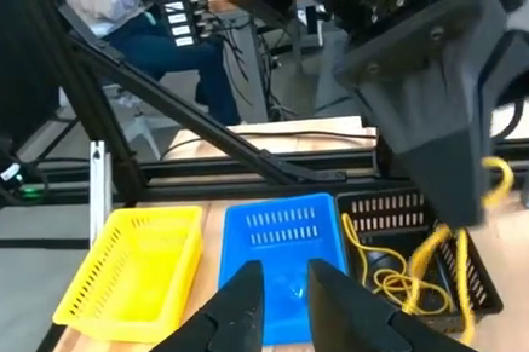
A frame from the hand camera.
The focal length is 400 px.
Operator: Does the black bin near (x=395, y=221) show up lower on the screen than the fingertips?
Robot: No.
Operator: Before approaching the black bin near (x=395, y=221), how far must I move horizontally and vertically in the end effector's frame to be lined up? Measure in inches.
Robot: The in-plane displacement from the gripper axis to the black bin near (x=395, y=221) amounts to 5.5 inches to the right and 4.0 inches down.
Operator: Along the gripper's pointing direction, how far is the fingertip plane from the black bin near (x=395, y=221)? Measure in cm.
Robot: I'd say 29.7 centimeters.
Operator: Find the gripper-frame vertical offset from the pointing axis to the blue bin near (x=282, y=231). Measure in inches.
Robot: The gripper's vertical error to the blue bin near (x=282, y=231), expressed in its own frame, is 4.7 inches down.
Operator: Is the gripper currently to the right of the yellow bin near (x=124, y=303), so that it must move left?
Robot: yes
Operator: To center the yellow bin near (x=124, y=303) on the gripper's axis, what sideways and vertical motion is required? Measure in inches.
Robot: The gripper should go 6.1 inches to the left and 7.4 inches down.
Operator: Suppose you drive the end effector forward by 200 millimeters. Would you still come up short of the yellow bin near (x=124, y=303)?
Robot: yes
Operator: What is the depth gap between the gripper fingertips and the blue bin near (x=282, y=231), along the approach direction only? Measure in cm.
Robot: 31.3 centimeters or so.
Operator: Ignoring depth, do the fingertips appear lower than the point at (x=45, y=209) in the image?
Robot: Yes.
